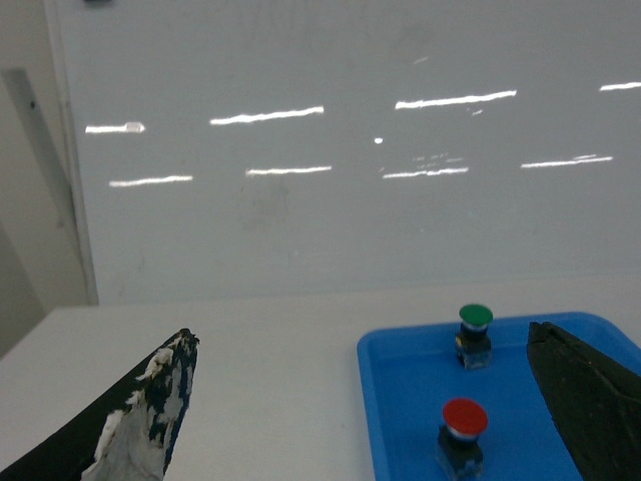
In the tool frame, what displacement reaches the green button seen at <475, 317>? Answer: 16.2 cm to the right; 23.2 cm down; 28.4 cm forward
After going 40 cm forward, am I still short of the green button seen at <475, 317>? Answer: No
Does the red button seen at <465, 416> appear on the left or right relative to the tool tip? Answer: Right
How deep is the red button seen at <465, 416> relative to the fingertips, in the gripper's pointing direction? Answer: 14.9 cm
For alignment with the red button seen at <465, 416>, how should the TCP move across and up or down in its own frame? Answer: 11.0 cm to the right; 22.9 cm down
